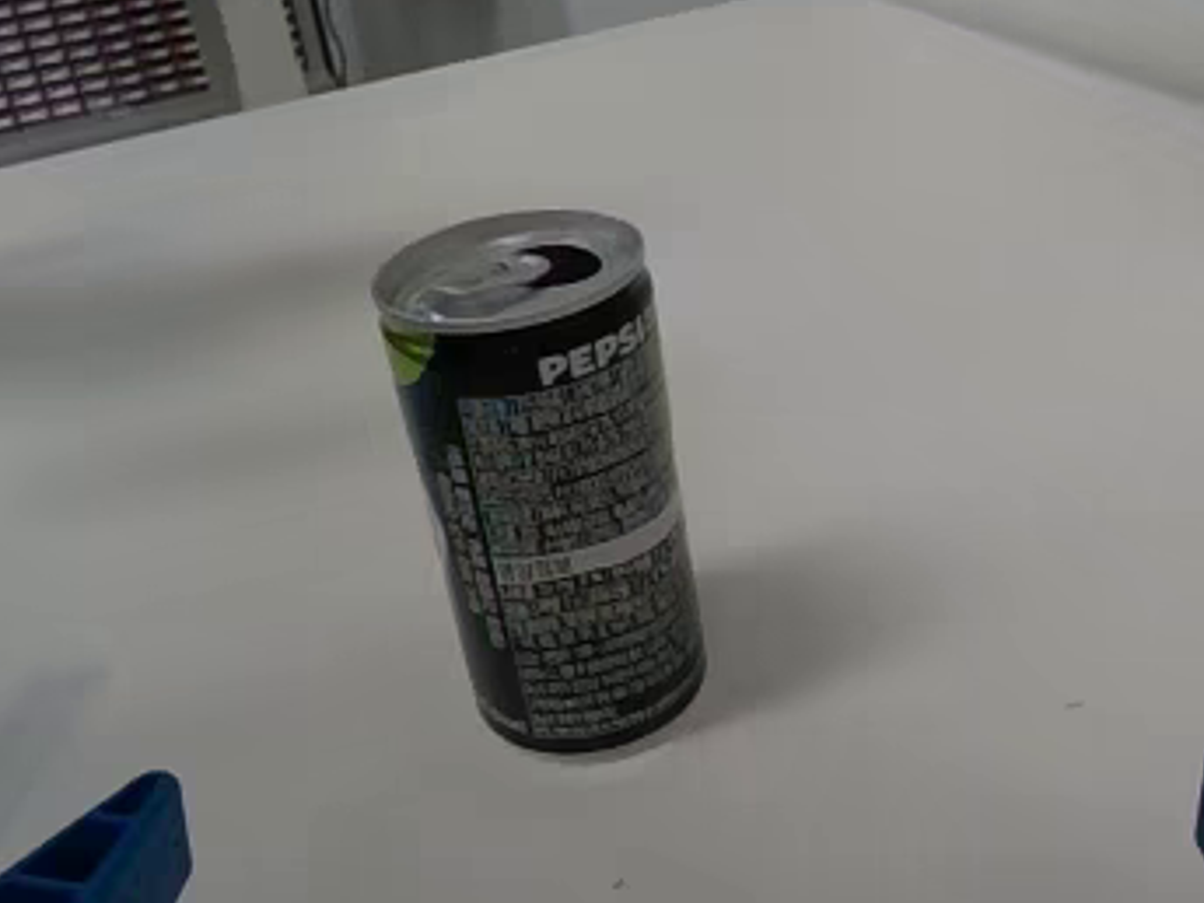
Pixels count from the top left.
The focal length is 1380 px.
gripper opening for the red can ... Not in this picture.
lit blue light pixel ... Lit blue light not visible.
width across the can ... 5 cm.
